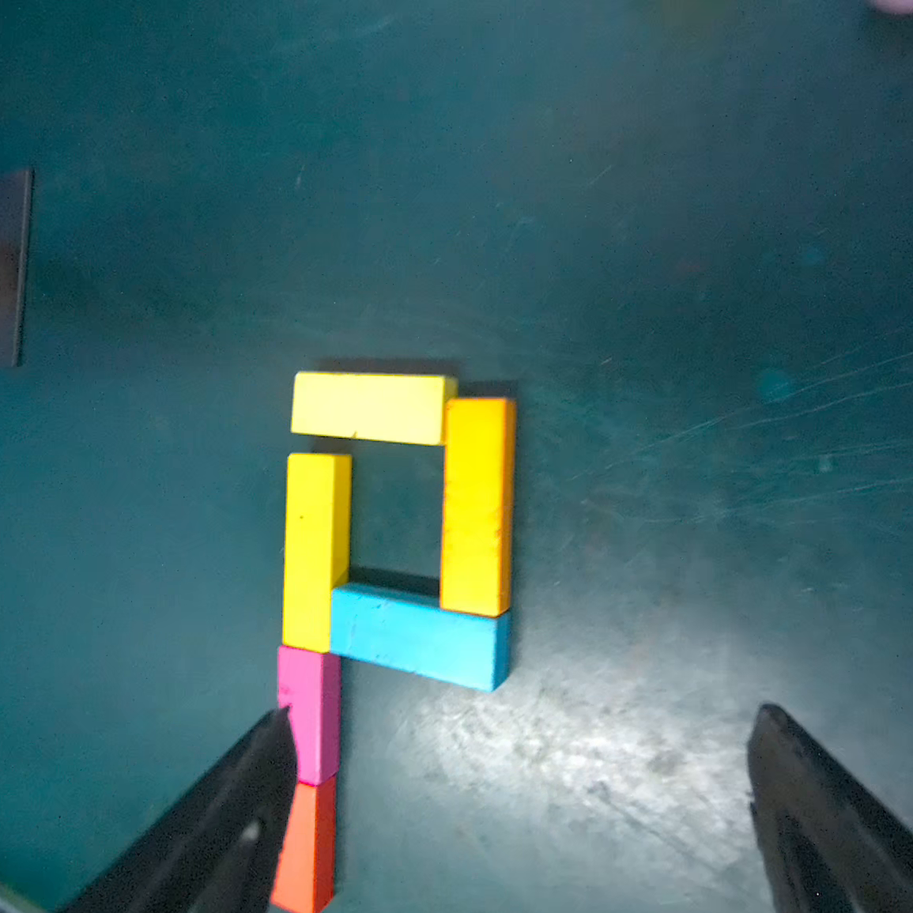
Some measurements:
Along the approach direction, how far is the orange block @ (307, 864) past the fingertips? 0.089 m
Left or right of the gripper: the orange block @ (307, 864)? left
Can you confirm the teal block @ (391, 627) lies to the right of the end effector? no
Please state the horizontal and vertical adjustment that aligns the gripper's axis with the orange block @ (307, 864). left by 0.102 m and down by 0.201 m
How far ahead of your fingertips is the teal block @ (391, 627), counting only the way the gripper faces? 0.128 m
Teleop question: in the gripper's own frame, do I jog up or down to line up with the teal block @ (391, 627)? down
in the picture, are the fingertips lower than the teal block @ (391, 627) yes
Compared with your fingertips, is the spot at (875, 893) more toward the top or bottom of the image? bottom
